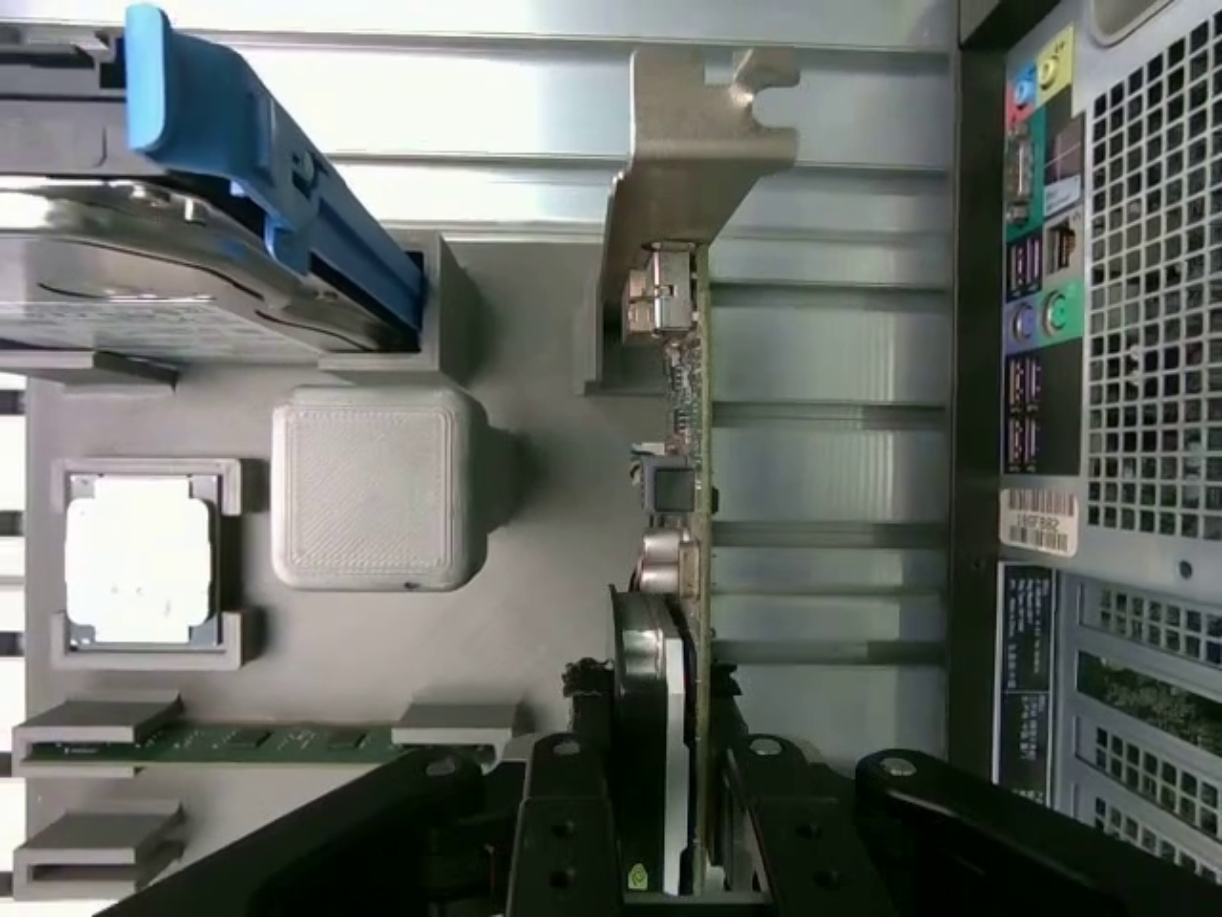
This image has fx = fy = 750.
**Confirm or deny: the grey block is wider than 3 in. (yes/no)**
no

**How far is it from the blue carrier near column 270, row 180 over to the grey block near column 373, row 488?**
1.8 in

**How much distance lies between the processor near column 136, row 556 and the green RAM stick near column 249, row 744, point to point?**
2.6 in

